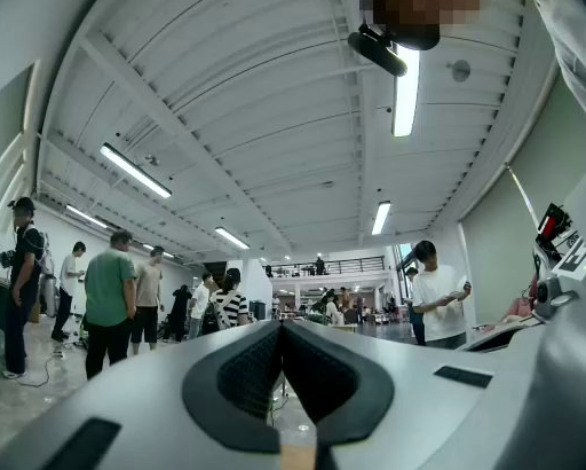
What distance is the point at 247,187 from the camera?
267.7cm

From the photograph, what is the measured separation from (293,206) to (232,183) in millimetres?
1222

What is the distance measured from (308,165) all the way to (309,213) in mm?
1322

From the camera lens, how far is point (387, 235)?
14.236ft

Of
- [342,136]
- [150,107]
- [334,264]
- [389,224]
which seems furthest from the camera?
[334,264]

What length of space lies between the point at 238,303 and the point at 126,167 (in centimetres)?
221.6

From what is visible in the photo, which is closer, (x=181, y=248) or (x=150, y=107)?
(x=150, y=107)

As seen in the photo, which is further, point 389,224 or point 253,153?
point 389,224

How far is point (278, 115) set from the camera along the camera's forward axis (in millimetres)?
1598

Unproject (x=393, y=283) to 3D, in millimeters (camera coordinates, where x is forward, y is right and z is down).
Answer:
(6201, 3936, 1890)

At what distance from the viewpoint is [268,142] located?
192.4 centimetres

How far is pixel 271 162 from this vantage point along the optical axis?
221.2cm

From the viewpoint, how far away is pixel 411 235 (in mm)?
4233

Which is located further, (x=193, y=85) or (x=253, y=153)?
(x=253, y=153)

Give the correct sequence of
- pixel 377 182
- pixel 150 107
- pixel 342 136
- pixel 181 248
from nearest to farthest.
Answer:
pixel 150 107, pixel 342 136, pixel 377 182, pixel 181 248

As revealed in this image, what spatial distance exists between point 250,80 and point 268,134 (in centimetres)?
64.0

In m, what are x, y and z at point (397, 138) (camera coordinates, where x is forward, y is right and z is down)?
(1.805, 1.298, -1.178)

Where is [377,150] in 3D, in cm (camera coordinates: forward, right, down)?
(201.2, 109.9, -108.3)

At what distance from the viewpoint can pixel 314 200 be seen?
304.8 centimetres

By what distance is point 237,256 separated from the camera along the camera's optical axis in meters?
5.062

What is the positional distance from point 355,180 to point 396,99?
151.7 centimetres

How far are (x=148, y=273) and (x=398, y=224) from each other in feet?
17.018

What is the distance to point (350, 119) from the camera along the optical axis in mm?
1645
